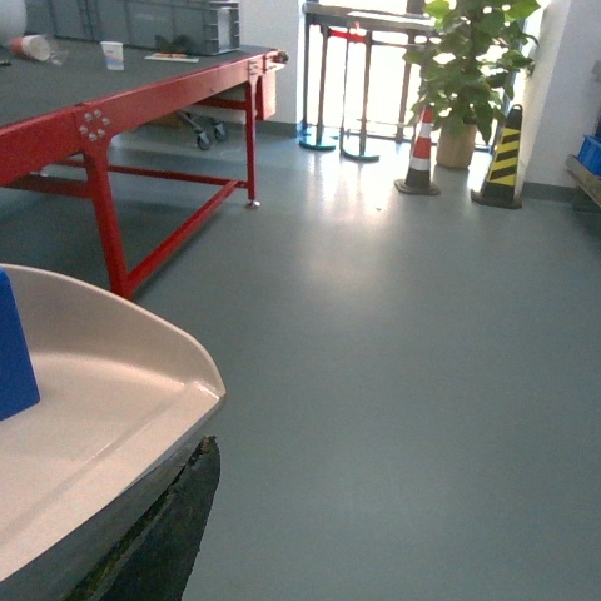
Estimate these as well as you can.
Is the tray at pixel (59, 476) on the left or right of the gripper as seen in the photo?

Left

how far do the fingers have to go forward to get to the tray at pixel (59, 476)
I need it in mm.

Around 88 mm

